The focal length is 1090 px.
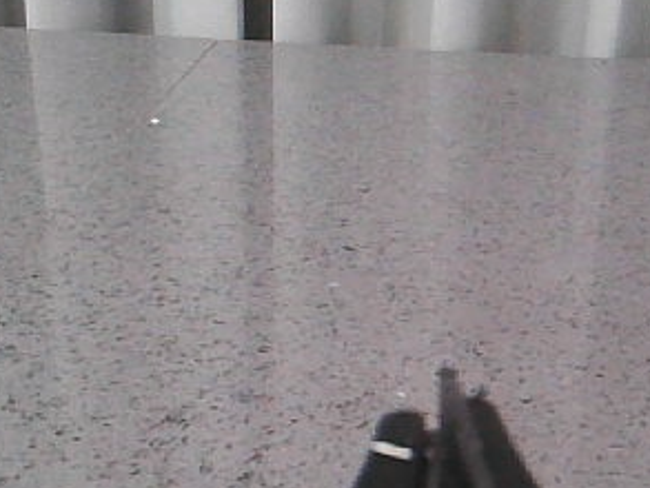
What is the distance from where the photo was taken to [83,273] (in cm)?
41.4

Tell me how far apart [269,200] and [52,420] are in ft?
0.600

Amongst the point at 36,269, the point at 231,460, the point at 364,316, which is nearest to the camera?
the point at 231,460

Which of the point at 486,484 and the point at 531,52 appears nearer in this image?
the point at 486,484

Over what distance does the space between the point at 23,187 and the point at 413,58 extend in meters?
0.325

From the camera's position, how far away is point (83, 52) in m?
0.725

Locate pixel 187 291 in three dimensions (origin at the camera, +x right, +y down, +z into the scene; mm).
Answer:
(-49, 17, 401)

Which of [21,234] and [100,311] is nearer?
[100,311]

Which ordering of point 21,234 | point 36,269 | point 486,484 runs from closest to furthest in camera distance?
point 486,484 < point 36,269 < point 21,234

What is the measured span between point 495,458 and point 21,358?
281 millimetres

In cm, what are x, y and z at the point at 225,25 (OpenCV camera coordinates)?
(-7.1, -15.6, 78.1)

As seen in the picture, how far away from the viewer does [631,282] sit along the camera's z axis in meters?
0.412

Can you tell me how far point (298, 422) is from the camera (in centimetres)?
32.2

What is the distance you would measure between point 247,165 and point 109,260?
0.121 meters

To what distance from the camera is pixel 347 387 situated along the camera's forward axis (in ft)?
1.115

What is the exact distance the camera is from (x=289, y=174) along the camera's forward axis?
51.6cm

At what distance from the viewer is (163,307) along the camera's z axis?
0.390m

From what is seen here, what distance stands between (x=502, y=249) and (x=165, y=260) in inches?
5.25

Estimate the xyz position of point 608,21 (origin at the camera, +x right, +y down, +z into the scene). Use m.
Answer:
(0.196, -0.154, 0.736)

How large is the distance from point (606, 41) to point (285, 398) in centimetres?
49.4

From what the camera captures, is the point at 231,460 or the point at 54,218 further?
the point at 54,218

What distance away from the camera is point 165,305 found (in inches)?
15.42

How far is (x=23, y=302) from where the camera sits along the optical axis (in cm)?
39.3
